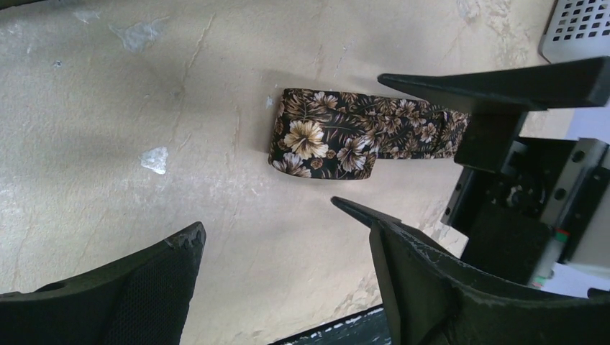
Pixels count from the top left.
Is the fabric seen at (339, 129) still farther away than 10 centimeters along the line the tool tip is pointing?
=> no
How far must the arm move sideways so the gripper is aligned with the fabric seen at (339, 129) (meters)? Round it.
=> 0.03 meters to the right, roughly.
